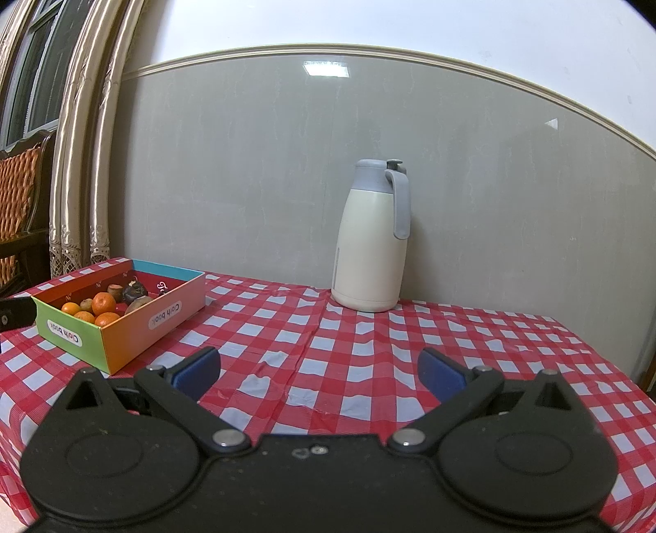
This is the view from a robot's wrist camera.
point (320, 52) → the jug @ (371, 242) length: 46.2 centimeters
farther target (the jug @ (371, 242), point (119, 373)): the jug @ (371, 242)
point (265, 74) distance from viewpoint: 58.9 centimeters
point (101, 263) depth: 62.6 centimeters
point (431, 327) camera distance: 49.5 centimeters
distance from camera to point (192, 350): 35.0 centimeters
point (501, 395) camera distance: 7.6 centimeters
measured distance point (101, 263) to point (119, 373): 50.5 centimeters
